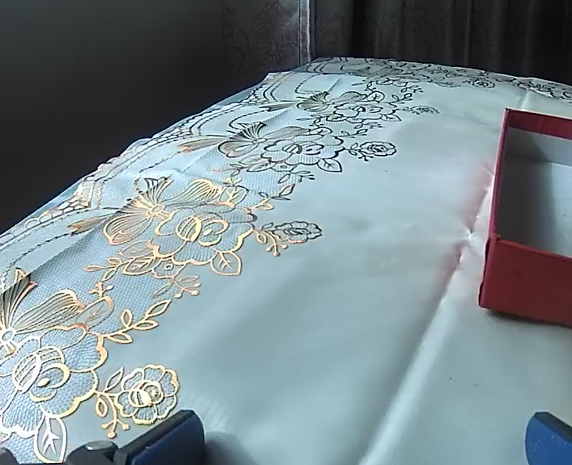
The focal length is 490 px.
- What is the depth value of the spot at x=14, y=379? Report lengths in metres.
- 0.178m
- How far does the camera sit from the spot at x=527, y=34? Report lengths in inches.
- 39.5in
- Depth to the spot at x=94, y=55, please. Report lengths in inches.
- 26.5in
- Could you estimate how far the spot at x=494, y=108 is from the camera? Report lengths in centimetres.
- 42.8cm
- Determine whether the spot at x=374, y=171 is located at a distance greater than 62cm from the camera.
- No
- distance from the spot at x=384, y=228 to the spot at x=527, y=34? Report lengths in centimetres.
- 102.7cm
